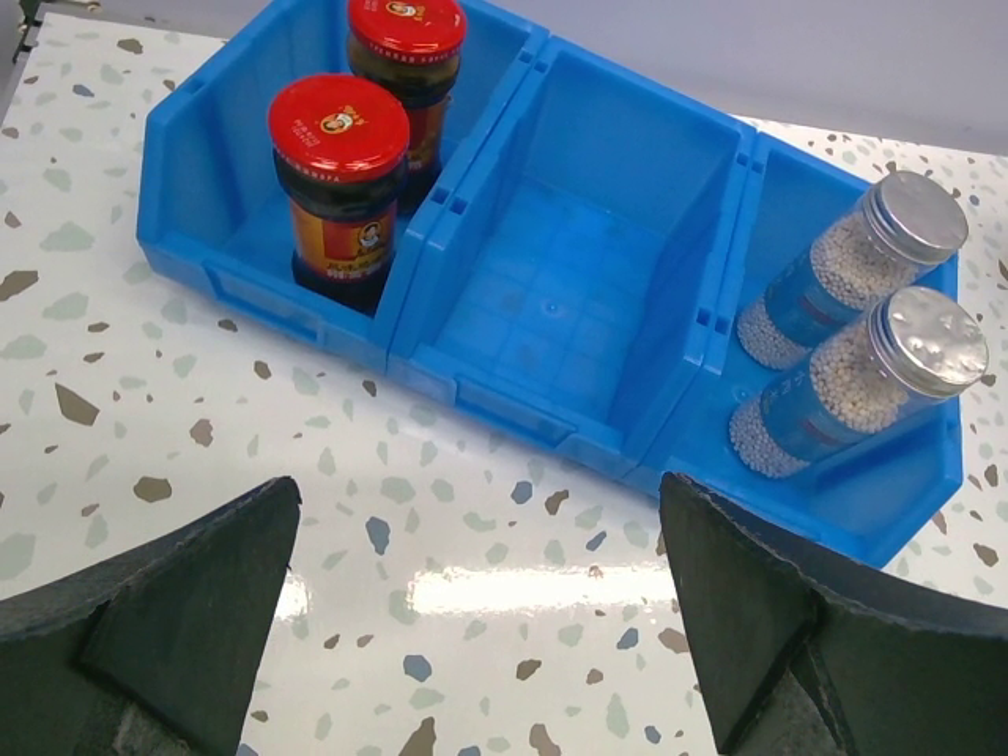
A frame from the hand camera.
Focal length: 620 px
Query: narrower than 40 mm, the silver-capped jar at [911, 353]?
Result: No
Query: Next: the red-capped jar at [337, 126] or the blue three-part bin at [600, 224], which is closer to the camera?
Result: The red-capped jar
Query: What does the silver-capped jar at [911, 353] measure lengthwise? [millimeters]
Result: Approx. 154 mm
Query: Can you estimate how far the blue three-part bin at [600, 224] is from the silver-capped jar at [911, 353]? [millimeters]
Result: Approx. 255 mm
